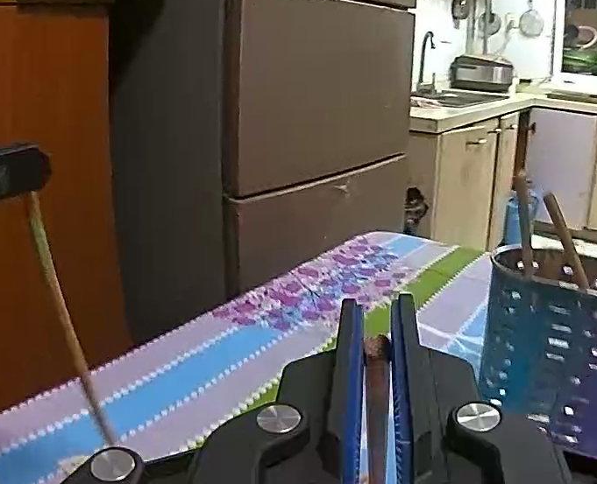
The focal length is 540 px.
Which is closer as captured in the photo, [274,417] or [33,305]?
[274,417]

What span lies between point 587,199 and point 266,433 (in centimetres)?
304.7

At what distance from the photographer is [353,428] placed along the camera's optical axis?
87mm

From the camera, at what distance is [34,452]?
1.182ft

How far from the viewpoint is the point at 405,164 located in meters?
1.28

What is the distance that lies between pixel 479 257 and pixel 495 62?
7.952 feet

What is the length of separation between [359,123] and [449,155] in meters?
0.74

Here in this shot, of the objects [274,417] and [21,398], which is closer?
[274,417]

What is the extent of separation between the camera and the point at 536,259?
1.308 feet

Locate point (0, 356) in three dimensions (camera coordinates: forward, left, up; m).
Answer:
(0.839, 0.529, -0.215)

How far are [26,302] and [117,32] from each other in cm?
56.7

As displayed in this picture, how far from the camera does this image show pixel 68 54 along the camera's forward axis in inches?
32.26

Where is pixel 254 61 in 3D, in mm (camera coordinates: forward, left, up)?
(828, 74, 285)

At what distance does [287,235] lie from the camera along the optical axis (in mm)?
988

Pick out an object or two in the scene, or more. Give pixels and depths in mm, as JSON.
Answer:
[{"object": "blue perforated utensil holder", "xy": [582, 345], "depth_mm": 330}]

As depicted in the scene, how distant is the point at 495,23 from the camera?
3.03 meters

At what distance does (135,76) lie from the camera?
1002 millimetres

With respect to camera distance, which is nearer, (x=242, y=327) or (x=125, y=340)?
(x=242, y=327)
